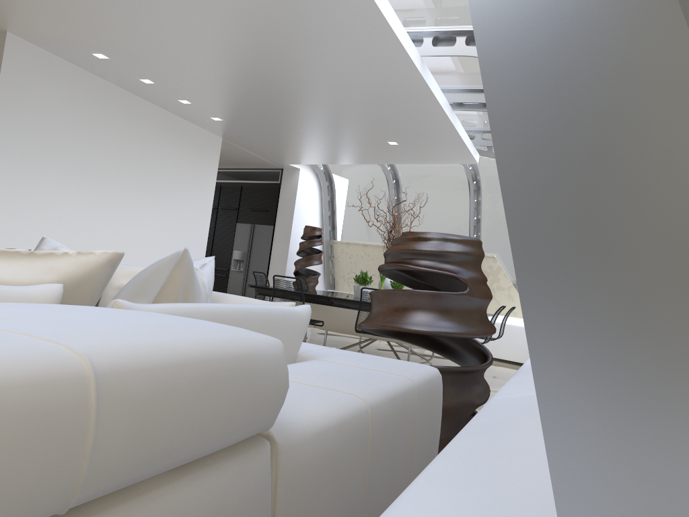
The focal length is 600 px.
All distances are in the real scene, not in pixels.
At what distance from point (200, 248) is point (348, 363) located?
748 cm

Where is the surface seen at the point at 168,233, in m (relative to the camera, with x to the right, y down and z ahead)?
(-2.47, -0.35, 8.39)

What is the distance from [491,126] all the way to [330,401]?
100 cm

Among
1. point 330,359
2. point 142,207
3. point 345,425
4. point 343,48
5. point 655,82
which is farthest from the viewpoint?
point 142,207

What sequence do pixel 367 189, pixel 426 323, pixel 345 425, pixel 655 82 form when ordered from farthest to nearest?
pixel 367 189 > pixel 426 323 > pixel 345 425 > pixel 655 82

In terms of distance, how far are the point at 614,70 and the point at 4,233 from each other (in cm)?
666

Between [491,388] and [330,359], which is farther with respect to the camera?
[491,388]

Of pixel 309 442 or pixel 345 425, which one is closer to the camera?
pixel 309 442

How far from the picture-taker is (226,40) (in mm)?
5254

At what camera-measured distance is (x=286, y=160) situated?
10467mm

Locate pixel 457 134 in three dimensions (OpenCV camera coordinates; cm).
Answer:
(137, -151, 726)

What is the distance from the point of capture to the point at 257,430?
94 centimetres

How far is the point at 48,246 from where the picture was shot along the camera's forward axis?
2.17 metres

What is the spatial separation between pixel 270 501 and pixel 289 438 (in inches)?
4.5

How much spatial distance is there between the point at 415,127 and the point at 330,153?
244cm

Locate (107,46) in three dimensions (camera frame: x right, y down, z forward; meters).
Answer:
(-2.31, -2.07, 5.81)

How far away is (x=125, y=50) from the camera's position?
232 inches

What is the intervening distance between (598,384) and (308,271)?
10.4 metres

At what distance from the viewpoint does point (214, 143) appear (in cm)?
917

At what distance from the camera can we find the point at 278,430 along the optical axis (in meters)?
1.05

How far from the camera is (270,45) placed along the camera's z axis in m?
5.22

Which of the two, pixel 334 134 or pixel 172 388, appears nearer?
pixel 172 388

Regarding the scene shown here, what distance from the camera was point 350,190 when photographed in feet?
37.9
